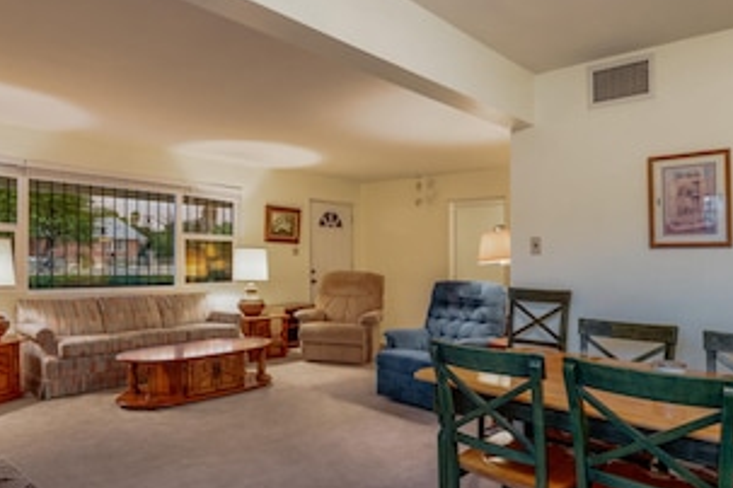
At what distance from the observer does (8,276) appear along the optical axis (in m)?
4.29

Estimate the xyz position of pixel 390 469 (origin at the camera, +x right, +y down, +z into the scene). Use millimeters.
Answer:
(122, 1249, 3044)

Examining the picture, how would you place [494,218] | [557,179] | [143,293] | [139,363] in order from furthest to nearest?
[494,218] → [143,293] → [139,363] → [557,179]

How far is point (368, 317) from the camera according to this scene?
6302mm

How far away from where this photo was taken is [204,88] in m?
3.91

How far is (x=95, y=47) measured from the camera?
3.17 m

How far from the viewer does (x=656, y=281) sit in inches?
128

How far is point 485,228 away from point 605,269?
12.7ft

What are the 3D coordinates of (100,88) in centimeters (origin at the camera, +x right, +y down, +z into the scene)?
(-185, -106, 388)

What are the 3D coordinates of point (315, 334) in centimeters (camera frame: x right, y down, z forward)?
(-58, 102, 617)

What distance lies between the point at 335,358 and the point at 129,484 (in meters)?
3.45

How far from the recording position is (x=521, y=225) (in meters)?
3.80

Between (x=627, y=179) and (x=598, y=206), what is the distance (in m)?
0.22

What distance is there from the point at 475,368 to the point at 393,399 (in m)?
2.87

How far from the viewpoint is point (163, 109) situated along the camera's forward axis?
444 cm

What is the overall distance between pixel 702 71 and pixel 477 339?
7.66ft

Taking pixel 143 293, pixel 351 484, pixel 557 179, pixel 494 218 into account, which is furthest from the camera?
pixel 494 218

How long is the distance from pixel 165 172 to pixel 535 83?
4.05m

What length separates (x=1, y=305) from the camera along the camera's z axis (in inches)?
191

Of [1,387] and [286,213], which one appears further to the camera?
[286,213]

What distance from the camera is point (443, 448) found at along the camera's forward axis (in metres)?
2.00

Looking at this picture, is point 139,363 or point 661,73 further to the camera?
point 139,363

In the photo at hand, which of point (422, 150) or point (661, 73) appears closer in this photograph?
point (661, 73)
